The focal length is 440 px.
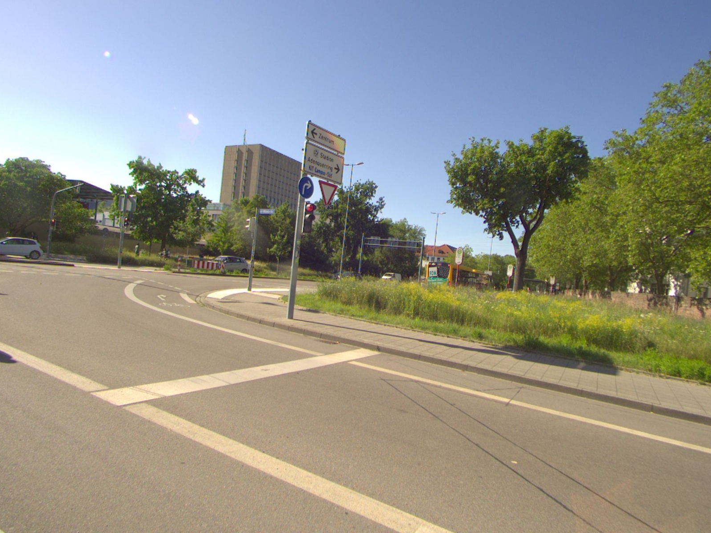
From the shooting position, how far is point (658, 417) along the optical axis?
6.91 meters

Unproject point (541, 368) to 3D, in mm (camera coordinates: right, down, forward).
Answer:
(3871, 2048, 9210)

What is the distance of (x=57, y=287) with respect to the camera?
13.4m

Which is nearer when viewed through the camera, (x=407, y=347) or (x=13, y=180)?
(x=407, y=347)

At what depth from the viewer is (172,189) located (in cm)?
5522

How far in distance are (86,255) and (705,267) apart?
47.1 m

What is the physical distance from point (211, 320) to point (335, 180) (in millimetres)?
5176

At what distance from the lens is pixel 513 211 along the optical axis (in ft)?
81.8

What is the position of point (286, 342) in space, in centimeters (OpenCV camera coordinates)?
(-147, 156, 927)

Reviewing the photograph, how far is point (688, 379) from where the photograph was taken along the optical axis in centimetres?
942

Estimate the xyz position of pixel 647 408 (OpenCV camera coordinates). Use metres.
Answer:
(4.75, 2.23, 7.25)

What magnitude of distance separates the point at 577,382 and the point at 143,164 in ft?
173

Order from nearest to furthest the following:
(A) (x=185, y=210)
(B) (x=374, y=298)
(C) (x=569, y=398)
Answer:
(C) (x=569, y=398) → (B) (x=374, y=298) → (A) (x=185, y=210)

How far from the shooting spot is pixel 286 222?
79.5 meters

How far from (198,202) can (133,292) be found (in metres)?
41.4

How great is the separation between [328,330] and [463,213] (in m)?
20.0

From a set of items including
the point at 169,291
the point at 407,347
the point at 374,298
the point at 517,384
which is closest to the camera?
the point at 517,384

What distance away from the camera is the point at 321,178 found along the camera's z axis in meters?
12.4

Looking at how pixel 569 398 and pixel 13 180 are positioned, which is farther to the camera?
pixel 13 180

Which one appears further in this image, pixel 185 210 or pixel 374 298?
pixel 185 210

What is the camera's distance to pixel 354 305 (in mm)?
15101

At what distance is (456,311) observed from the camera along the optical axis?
13681mm

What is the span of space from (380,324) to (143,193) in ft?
149
